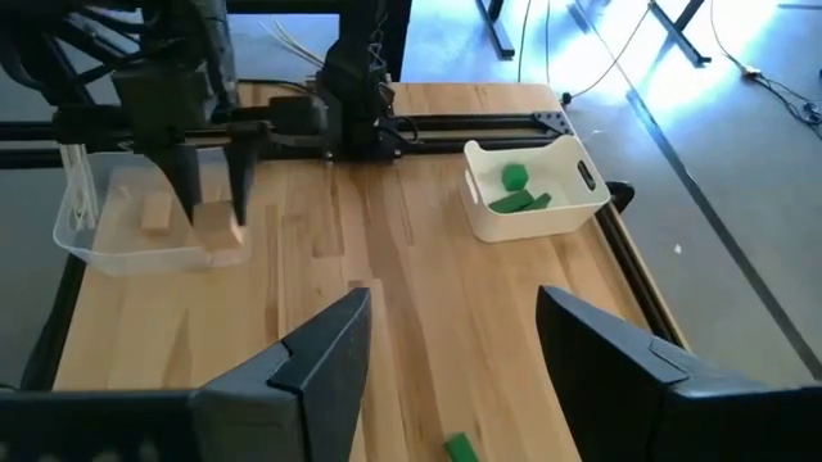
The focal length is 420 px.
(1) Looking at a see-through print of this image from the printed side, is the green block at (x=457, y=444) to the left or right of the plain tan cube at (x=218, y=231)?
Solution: right
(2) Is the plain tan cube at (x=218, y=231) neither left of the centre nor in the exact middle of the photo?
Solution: no
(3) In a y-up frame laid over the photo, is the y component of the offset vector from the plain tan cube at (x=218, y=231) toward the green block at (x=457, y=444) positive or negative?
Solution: negative
